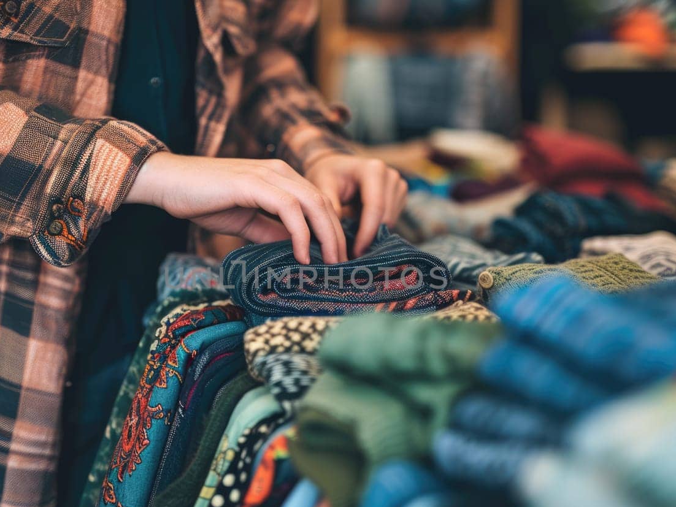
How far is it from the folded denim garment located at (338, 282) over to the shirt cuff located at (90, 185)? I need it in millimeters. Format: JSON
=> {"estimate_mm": 223}
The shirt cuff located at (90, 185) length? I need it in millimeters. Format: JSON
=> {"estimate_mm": 136}
